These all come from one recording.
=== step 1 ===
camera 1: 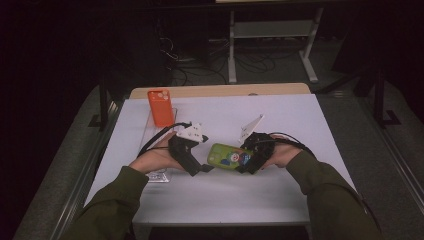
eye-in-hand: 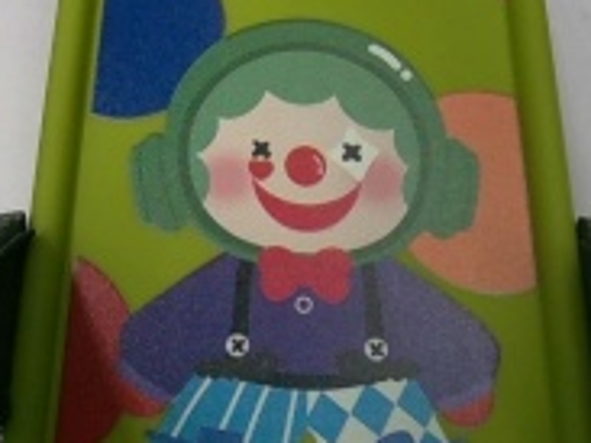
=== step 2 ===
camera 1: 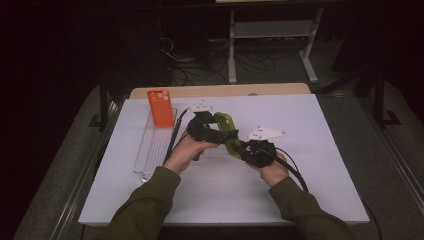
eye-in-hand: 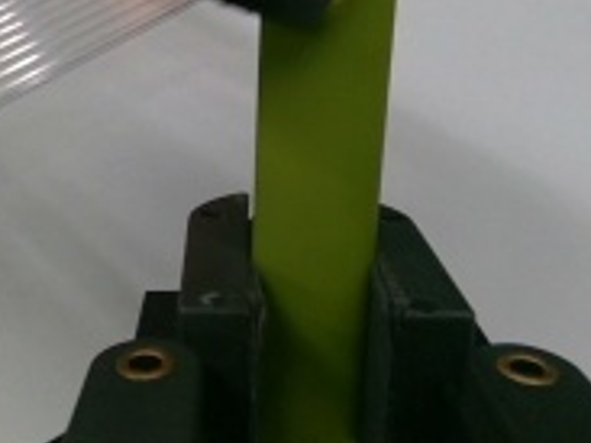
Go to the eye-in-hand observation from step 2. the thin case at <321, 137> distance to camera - 8.1 cm
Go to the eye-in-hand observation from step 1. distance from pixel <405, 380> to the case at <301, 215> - 2.4 cm
